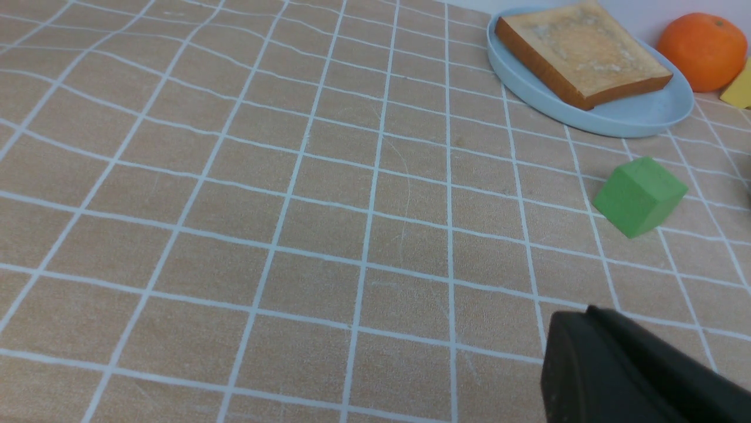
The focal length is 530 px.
Q: the green cube at (x=639, y=194), width
In millimetres, please. Leave out the unit.
A: 46
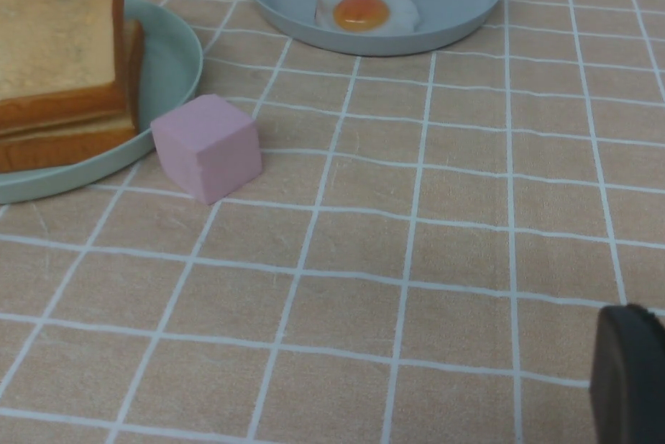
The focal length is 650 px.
Q: the pink cube at (x=207, y=145), width
In millimetres, please. Leave out the unit.
A: 52
